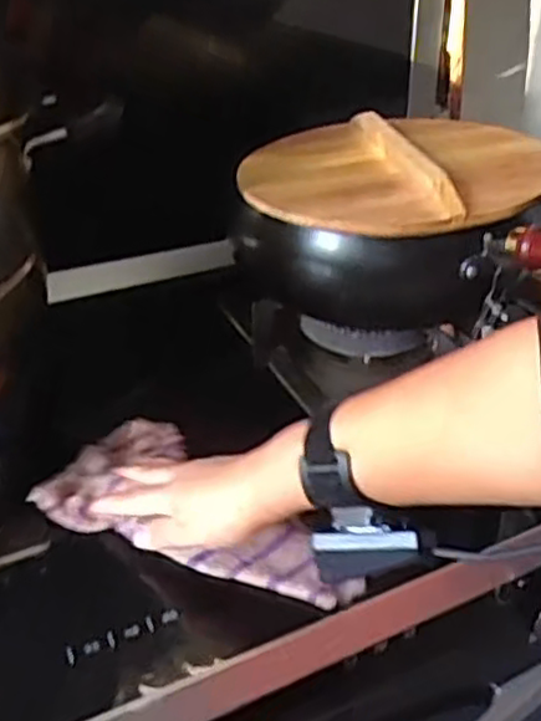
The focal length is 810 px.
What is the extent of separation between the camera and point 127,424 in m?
0.709

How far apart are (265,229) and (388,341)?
16.4cm

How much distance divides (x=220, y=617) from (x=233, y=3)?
0.825 m

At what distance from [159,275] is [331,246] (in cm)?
37.6

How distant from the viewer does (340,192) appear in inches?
26.50

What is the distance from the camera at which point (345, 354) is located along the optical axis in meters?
0.772

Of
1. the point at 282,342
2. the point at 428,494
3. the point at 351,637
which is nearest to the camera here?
the point at 428,494

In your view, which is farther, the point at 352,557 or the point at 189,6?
the point at 189,6

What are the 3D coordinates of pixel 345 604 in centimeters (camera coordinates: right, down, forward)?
(5.1, 16.2, 55.8)

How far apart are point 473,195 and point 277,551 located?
310mm

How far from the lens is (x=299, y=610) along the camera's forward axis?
55.7 cm

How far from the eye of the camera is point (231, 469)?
54.3cm

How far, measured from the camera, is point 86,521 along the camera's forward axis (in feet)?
2.044

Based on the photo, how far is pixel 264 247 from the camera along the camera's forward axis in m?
0.684

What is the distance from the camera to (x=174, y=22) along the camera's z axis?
1.122 metres

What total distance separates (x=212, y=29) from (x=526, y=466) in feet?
2.978

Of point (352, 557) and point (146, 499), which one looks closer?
point (352, 557)

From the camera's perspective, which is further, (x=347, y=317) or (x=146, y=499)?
(x=347, y=317)

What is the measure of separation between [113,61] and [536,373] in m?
1.021

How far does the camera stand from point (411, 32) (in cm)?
95.7

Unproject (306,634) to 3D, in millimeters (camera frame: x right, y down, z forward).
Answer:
(25, 179, 554)

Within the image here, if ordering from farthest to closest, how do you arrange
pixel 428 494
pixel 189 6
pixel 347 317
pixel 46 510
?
pixel 189 6
pixel 347 317
pixel 46 510
pixel 428 494

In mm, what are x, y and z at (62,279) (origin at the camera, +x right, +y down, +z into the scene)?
(-227, -91, 909)
